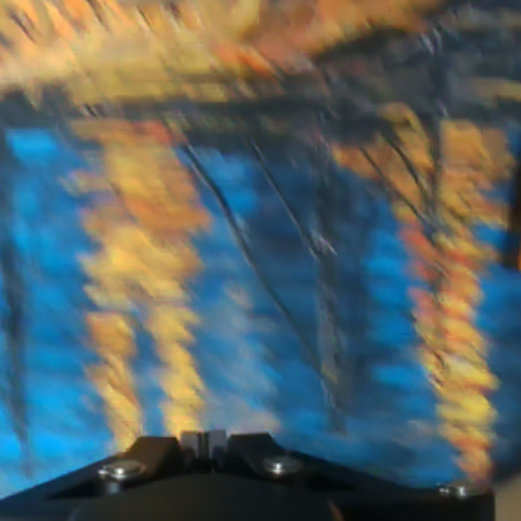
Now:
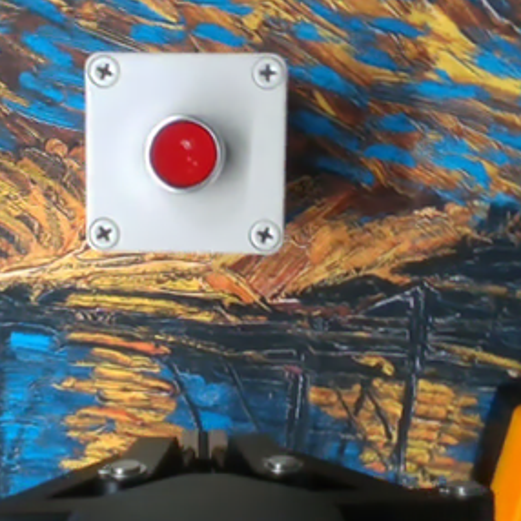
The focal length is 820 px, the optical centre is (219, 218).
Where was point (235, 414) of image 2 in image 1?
[260, 186]
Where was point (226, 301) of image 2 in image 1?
[238, 74]
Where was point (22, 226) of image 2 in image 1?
[8, 20]
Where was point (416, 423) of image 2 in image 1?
[448, 173]
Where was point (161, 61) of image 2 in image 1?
out of view
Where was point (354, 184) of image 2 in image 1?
out of view
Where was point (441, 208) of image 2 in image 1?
out of view
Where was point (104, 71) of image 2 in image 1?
out of view
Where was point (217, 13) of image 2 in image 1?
out of view
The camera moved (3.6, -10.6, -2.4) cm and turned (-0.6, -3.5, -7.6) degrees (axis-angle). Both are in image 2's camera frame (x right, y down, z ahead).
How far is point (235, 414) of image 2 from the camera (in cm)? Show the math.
In image 1: (260, 186)
Lens distortion: small
Corrected for the turn = (260, 186) rotated by (0.6, 3.5, 7.6) degrees = (315, 186)
Shift in y = 186 - 414 = -228 px
Pixels from centre = 186 - 218 = -32 px
Depth = (focal length × move down - pixels from centre × move ahead) / shift = (820 × (-10.6) - (-32) × (-2.4)) / (-228) = (-8692 - 76.8) / (-228) = -8768.8 / (-228) = 38.5 cm
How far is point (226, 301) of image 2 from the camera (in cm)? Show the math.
In image 1: (238, 74)
Lens distortion: small
Corrected for the turn = (238, 74) rotated by (0.6, 3.5, 7.6) degrees = (308, 72)
Shift in y = 72 - 301 = -229 px
Pixels from centre = 72 - 218 = -146 px
Depth = (focal length × move down - pixels from centre × move ahead) / shift = (820 × (-10.6) - (-146) × (-2.4)) / (-229) = (-8692 - 350.4) / (-229) = -9042.4 / (-229) = 39.5 cm
